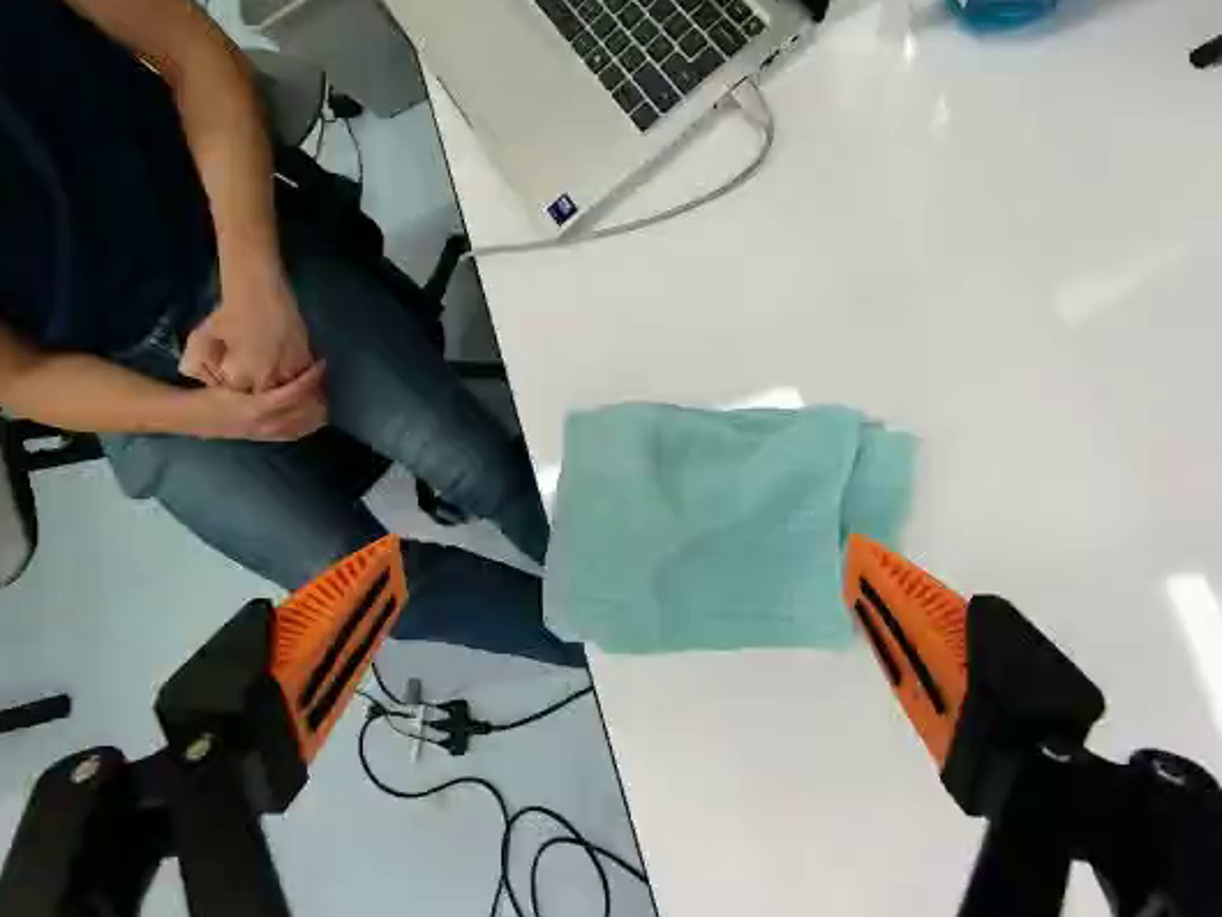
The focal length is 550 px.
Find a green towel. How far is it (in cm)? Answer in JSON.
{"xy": [703, 525], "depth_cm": 28.9}
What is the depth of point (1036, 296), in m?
0.298
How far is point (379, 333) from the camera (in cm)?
68.7
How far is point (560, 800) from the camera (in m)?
1.127
